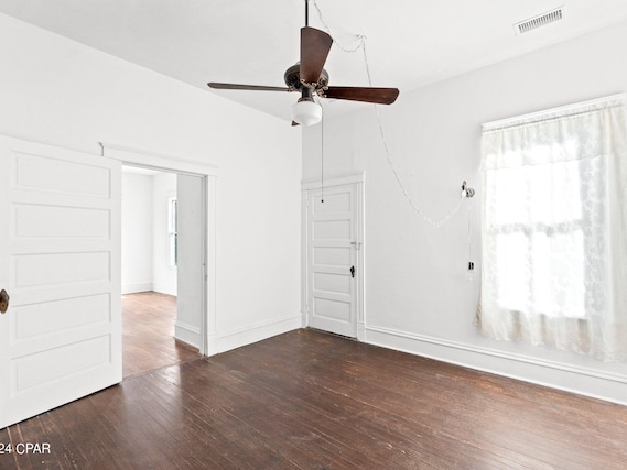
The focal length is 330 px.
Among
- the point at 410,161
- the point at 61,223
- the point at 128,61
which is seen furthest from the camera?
the point at 410,161

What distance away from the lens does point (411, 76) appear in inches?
140

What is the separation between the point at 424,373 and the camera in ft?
10.8

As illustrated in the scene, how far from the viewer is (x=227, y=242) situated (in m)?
4.14

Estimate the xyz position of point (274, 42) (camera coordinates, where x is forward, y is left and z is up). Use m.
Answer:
(2.95, 0.34, 1.71)

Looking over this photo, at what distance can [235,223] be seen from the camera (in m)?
4.23

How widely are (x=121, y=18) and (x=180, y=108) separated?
1.09m

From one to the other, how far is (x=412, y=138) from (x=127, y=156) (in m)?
3.06

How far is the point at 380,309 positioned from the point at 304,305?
133cm

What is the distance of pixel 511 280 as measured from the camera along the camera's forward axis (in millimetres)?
3118

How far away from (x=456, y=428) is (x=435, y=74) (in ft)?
10.9

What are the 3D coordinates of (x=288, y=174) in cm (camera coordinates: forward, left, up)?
(493, 37, 90)

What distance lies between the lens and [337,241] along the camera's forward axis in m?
4.64

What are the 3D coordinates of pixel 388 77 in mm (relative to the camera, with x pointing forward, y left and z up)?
(3557, -816, 1705)

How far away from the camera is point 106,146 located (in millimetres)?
3120

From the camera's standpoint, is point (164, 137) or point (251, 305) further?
point (251, 305)

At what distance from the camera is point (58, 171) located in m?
2.75

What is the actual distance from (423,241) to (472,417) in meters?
1.85

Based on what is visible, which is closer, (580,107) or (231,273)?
(580,107)

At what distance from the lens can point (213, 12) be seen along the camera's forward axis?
8.46ft

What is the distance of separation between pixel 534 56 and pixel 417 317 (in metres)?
2.88

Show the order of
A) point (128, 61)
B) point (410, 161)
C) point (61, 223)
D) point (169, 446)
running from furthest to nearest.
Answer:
point (410, 161) → point (128, 61) → point (61, 223) → point (169, 446)

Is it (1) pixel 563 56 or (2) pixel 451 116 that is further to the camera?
(2) pixel 451 116
